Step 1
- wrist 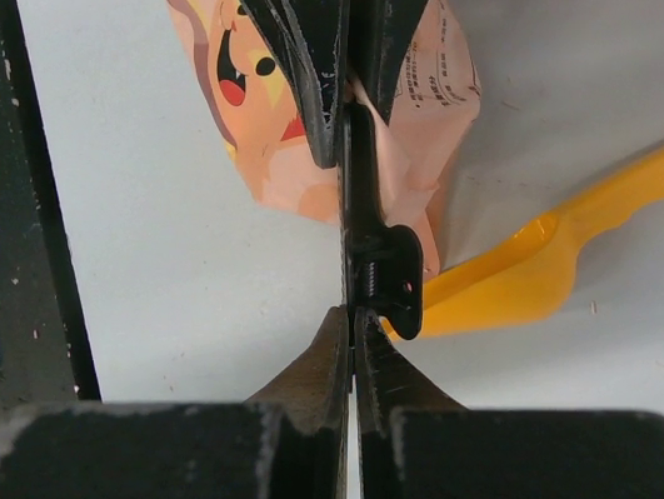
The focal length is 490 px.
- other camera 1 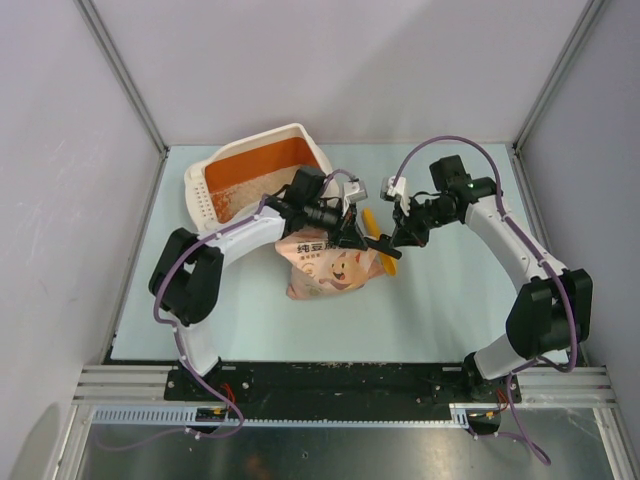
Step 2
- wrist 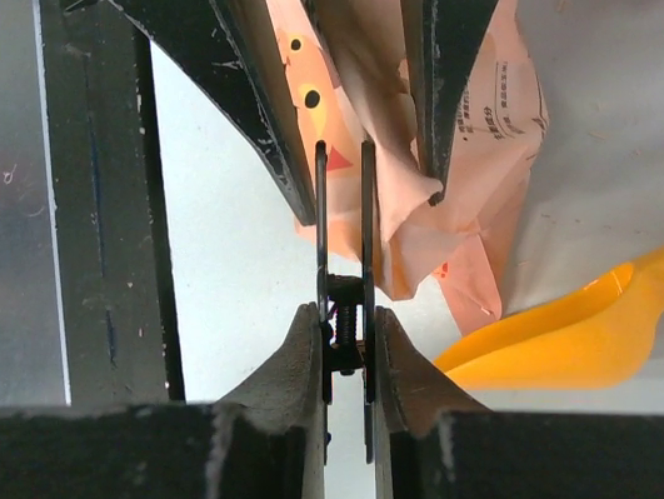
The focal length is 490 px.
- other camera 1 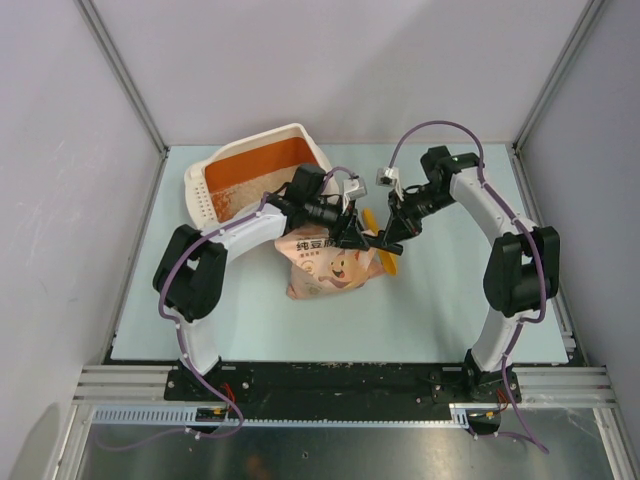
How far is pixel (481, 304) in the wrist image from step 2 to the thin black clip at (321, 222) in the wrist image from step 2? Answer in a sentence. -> The direct distance between pixel (481, 304) in the wrist image from step 2 and the thin black clip at (321, 222) in the wrist image from step 2 works out to 158 mm.
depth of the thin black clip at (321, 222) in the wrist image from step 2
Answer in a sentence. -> The estimated depth of the thin black clip at (321, 222) in the wrist image from step 2 from the camera is 147 mm.
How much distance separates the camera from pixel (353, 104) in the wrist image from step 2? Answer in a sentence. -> Measured from the camera, pixel (353, 104) in the wrist image from step 2 is 147 mm away.
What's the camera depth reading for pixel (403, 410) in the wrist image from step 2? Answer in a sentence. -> Along the camera's viewing axis, pixel (403, 410) in the wrist image from step 2 is 73 mm out.
